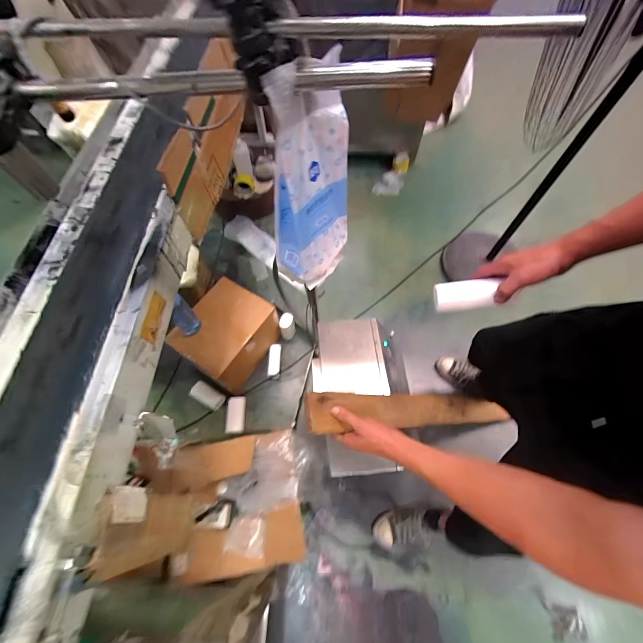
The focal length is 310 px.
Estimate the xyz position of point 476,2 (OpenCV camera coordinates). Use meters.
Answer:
(0.604, -1.247, 1.212)

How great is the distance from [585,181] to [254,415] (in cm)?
148.3

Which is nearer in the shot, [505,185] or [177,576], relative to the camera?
[177,576]

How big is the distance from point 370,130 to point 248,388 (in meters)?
1.622

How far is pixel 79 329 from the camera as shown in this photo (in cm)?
54.5

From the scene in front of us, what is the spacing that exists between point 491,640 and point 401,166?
225.5 cm

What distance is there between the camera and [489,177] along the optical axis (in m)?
2.102

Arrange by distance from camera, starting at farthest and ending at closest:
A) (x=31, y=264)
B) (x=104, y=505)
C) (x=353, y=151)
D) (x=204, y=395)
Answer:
1. (x=353, y=151)
2. (x=204, y=395)
3. (x=31, y=264)
4. (x=104, y=505)

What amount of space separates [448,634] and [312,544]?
0.473 metres

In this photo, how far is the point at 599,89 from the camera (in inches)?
35.33

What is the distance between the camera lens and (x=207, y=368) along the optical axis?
1114 millimetres

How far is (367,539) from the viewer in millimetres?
1085

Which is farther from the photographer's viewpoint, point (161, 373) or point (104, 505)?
point (161, 373)

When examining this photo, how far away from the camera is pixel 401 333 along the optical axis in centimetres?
134.6

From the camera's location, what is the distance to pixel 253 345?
4.051ft

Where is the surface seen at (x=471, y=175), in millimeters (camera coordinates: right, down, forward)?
(1022, -995, 2111)

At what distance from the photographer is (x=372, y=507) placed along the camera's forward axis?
1.147 metres

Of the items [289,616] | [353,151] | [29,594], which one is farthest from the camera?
[353,151]

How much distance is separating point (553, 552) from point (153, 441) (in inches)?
27.90

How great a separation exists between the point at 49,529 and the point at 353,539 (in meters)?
0.954

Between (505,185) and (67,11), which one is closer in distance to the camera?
(67,11)

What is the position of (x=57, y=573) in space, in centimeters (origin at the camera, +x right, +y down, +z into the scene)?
(-33.1, 31.7, 39.0)

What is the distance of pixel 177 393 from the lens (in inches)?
52.21
